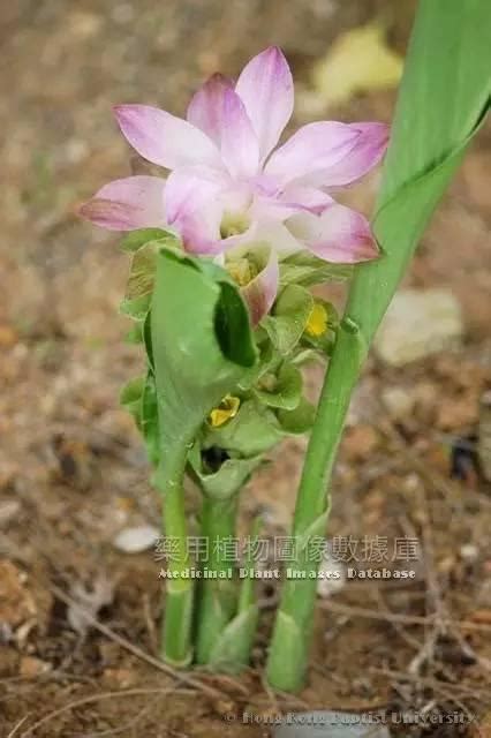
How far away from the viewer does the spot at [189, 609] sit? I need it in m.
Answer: I'd say 0.697 meters.
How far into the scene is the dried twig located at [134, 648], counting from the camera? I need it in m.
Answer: It's 0.738 meters away.
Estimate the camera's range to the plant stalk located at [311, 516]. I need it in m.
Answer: Roughly 0.662 meters from the viewpoint.
